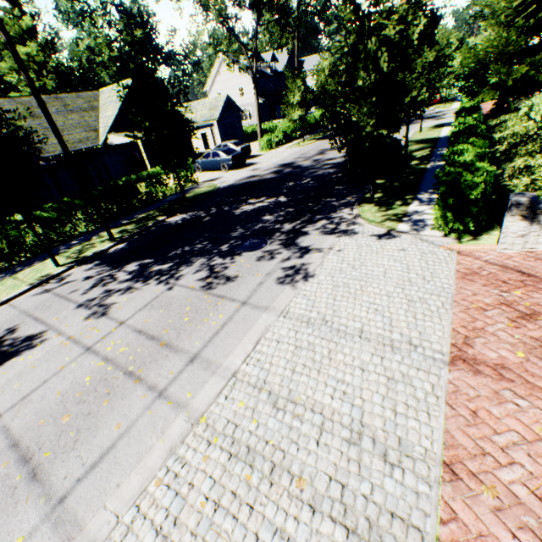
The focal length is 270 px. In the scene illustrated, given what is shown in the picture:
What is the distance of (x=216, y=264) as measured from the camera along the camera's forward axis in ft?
28.8

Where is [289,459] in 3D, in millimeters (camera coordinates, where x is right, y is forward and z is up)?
(246, 3660, -2545)

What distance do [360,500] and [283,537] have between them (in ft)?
3.20

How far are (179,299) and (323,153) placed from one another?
59.9 feet

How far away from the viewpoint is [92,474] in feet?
13.0

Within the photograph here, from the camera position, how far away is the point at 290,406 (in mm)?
4277

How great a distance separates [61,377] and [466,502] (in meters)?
7.15

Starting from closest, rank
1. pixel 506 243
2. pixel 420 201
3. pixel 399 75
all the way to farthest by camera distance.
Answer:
pixel 506 243
pixel 399 75
pixel 420 201

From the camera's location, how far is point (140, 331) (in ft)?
21.6

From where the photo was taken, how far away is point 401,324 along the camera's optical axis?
17.6 ft

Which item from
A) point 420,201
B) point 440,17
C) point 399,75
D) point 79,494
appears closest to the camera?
point 79,494

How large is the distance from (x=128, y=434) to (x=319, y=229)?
25.7 ft

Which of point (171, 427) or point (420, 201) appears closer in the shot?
point (171, 427)

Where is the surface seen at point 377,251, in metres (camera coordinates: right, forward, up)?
(3.02, 7.71, 0.54)

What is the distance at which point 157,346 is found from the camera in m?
6.02

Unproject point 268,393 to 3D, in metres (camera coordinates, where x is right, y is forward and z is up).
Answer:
(-0.05, 4.55, -2.05)

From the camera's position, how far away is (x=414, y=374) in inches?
175

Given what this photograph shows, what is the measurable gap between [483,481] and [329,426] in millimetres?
1801

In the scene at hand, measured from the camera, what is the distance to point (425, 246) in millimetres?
7547

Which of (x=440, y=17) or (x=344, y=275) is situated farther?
(x=440, y=17)

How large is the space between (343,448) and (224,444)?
1698 millimetres

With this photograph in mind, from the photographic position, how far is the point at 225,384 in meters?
4.89

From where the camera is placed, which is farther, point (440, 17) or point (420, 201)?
point (440, 17)
